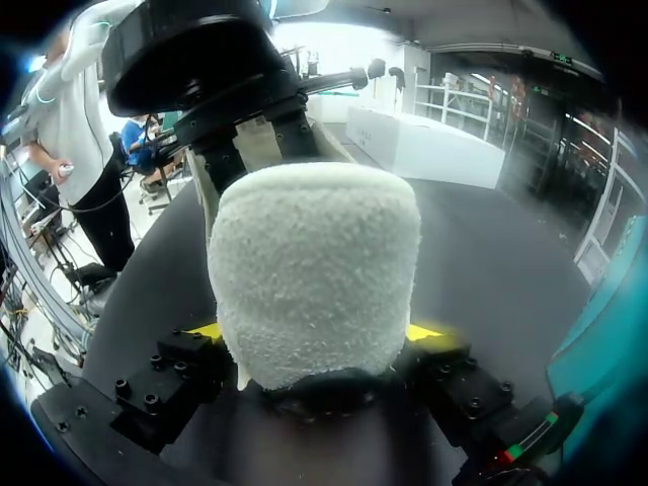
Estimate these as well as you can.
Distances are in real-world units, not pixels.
How far does point (466, 185) sit from point (459, 126)?
=> 157.7 inches
How far does point (454, 207) sit from point (375, 90)?
=> 184.4 inches
How far does point (317, 348) sit from point (184, 109)?
=> 5.5 inches
